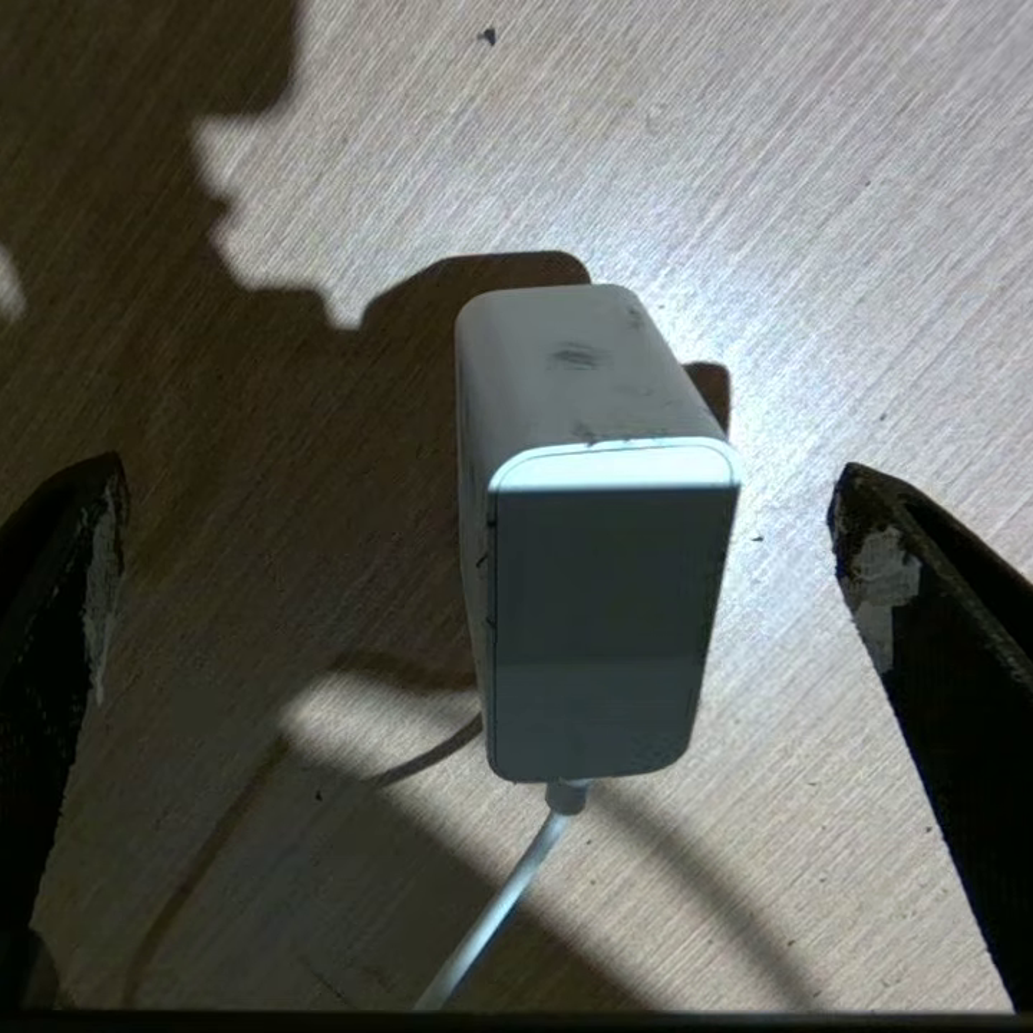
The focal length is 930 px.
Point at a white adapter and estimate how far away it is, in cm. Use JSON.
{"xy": [596, 454], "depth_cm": 10.2}
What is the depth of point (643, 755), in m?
0.127
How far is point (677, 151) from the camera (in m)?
0.145
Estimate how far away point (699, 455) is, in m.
0.102
